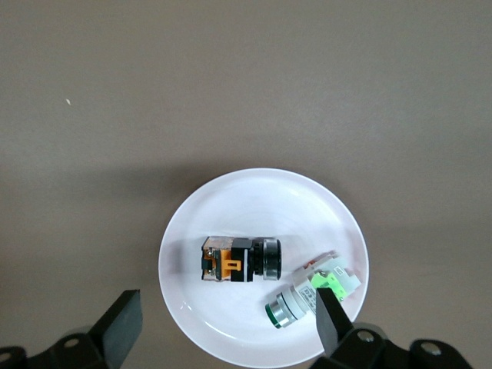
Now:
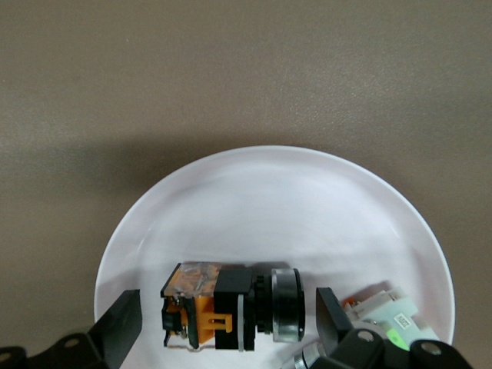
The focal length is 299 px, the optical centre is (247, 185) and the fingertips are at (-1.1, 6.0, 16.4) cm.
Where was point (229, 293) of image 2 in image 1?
[239, 248]
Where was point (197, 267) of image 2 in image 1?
[219, 239]
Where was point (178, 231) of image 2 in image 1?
[208, 217]
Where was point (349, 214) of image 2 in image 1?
[310, 209]
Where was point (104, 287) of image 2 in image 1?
[164, 250]
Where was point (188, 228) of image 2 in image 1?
[213, 216]
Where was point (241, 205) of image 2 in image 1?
[246, 202]
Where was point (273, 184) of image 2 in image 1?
[265, 190]
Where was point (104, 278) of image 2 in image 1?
[164, 244]
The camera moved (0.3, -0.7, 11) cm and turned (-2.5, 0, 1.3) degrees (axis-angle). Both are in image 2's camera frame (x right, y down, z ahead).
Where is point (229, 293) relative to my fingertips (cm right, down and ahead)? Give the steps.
Match in image 1: (239, 248)
Lens distortion: small
With the camera's turn undone = (239, 248) rotated by (2.5, 0, -1.3) degrees = (240, 235)
Parallax in y = 235 - 293 = -58 px
Pixels from centre = 235 - 185 = 50 px
Depth = (focal length * move down - pixels from centre * move ahead) / parallax = (299 * (-0.7) - 50 * 11) / (-58) = (-209.3 - 550) / (-58) = -759.3 / (-58) = 13.1 cm
Right of the camera = (x - centre x) * depth / focal length = (229 - 247) * 13.1 / 299 = -0.8 cm
Down from the camera = (y - centre y) * depth / focal length = (293 - 185) * 13.1 / 299 = 4.7 cm
Offset = (right, down, depth) - fingertips = (-0.8, 4.7, 13.1) - (-1.1, 6.0, 16.4) = (0.3, -1.3, -3.3) cm
Would the fingertips close on that exact spot? maybe
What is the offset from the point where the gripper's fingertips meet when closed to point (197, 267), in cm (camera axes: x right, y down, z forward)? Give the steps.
Match in image 1: (219, 239)
Lens distortion: small
With the camera's turn undone = (219, 239) rotated by (2.5, 0, -1.3) degrees = (220, 226)
Parallax in y = 226 - 267 = -41 px
Pixels from centre = 226 - 185 = 41 px
Depth = (focal length * move down - pixels from centre * move ahead) / parallax = (299 * (-0.7) - 41 * 11) / (-41) = (-209.3 - 451) / (-41) = -660.3 / (-41) = 16.1 cm
Right of the camera = (x - centre x) * depth / focal length = (197 - 247) * 16.1 / 299 = -2.7 cm
Down from the camera = (y - centre y) * depth / focal length = (267 - 185) * 16.1 / 299 = 4.4 cm
Offset = (right, down, depth) - fingertips = (-2.7, 4.4, 16.1) - (-1.1, 6.0, 16.4) = (-1.6, -1.6, -0.3) cm
Would the fingertips close on that exact spot? maybe
